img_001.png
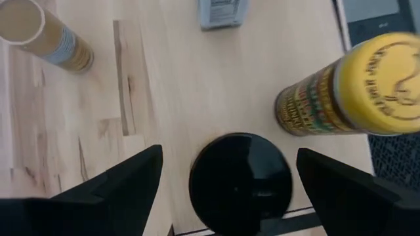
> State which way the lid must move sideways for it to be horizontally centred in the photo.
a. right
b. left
b
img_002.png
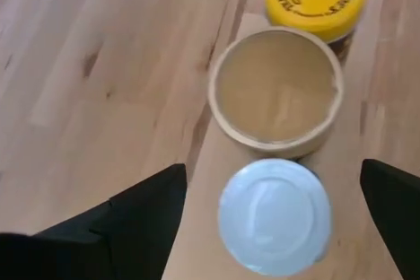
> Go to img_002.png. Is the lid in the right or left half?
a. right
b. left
a
